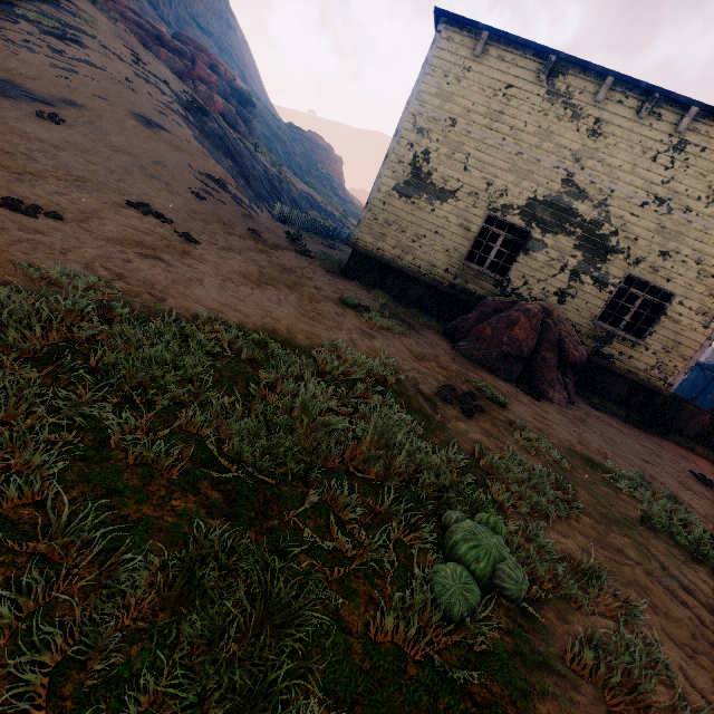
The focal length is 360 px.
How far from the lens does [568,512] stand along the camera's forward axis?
2.95 m

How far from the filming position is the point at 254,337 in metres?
3.44

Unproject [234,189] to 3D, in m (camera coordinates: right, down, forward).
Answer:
(-4.86, -6.68, 14.20)

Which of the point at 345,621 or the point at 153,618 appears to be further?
the point at 345,621

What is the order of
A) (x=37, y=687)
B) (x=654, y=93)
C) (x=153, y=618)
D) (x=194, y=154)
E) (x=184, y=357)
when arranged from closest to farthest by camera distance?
(x=37, y=687)
(x=153, y=618)
(x=184, y=357)
(x=654, y=93)
(x=194, y=154)

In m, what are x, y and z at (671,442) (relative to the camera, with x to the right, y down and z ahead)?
(7.83, 2.13, 8.90)

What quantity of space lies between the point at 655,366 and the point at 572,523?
9398 millimetres

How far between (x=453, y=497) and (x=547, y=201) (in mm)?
9924

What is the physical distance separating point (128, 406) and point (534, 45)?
1191 centimetres

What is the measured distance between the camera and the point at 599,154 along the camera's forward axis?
9.12 metres

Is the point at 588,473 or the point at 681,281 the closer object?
the point at 588,473

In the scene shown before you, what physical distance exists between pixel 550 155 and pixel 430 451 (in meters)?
9.97

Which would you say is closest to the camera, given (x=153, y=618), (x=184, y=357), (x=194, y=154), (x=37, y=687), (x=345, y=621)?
(x=37, y=687)

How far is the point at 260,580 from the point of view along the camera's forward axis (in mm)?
1348

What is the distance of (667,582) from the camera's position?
9.16 feet

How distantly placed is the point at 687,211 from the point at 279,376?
1137 centimetres

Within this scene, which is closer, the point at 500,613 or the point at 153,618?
the point at 153,618

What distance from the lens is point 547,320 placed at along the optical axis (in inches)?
306

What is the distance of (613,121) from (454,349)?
7.18 m

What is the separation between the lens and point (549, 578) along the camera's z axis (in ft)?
7.40

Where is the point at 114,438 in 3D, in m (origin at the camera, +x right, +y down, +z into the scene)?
(-1.15, 0.39, 1.69)

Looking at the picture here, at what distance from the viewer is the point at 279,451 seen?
2.05m

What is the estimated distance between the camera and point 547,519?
2.92m
